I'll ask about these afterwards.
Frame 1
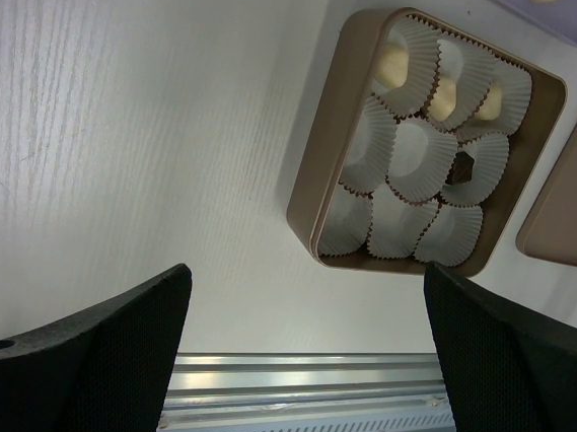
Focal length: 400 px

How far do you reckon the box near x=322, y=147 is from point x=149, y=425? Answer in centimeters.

21.6

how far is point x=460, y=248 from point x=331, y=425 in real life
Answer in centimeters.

26.5

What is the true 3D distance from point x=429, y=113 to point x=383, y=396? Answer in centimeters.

35.2

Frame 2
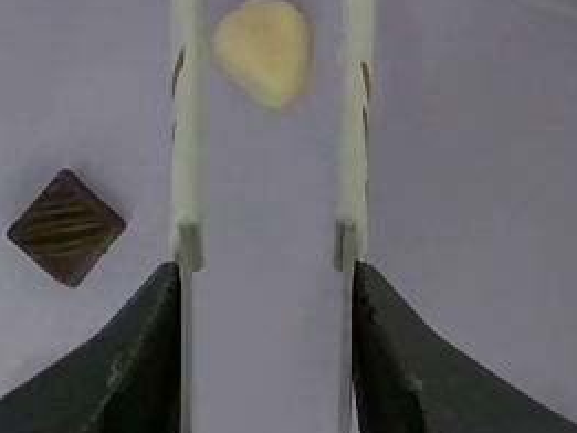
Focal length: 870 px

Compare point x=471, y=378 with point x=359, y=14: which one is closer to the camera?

point x=471, y=378

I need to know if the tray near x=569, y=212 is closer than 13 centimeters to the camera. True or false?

false

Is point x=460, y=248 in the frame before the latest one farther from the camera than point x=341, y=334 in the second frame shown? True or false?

true

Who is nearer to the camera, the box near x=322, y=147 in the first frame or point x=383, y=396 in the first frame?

box near x=322, y=147 in the first frame

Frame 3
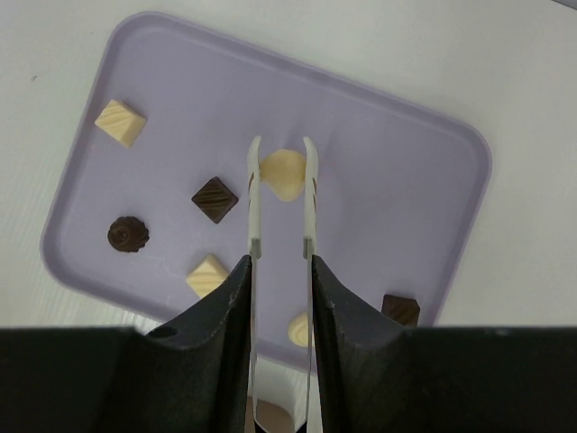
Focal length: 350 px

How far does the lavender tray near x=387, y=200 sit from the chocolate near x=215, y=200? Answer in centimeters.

13.4

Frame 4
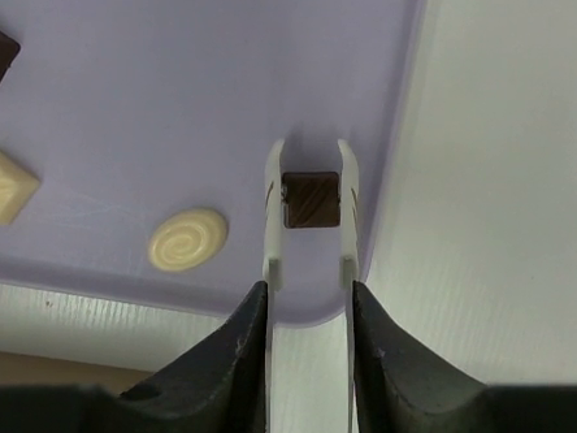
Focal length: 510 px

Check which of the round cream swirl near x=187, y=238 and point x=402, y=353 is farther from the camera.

round cream swirl near x=187, y=238

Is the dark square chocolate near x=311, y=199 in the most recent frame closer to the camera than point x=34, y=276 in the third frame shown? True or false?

true

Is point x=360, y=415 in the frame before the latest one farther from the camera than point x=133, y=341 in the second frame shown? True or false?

false

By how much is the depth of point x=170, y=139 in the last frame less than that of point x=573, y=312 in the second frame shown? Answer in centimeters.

3.9

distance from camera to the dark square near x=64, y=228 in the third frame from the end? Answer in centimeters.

25.4

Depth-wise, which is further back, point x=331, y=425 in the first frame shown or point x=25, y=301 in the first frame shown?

point x=331, y=425 in the first frame shown

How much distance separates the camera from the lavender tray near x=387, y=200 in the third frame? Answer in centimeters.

27.8

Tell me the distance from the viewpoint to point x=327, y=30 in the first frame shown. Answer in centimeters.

28.3

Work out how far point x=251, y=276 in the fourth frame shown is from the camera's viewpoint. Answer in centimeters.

25.2

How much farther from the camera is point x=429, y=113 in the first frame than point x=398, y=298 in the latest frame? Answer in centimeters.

5.3

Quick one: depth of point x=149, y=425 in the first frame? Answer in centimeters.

11.3

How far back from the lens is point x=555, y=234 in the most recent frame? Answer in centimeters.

25.5

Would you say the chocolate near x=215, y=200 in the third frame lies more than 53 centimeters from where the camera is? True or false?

false

